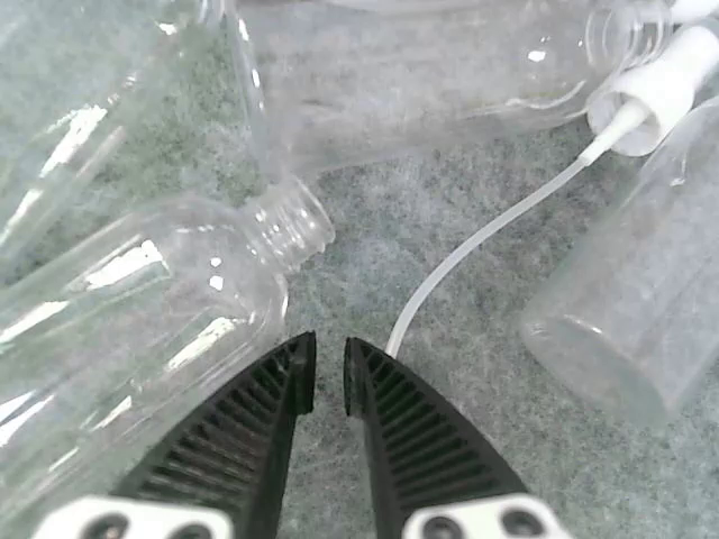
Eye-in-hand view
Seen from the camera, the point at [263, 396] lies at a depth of 105 mm.
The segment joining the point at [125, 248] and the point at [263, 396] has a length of 56 mm.
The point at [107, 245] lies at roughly 129 mm from the camera.
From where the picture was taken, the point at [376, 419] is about 100 mm away.
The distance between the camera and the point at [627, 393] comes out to 155 mm.
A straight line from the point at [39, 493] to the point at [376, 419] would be 86 mm long.
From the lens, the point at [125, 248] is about 129 mm away.
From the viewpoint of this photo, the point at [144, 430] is 121 mm away.
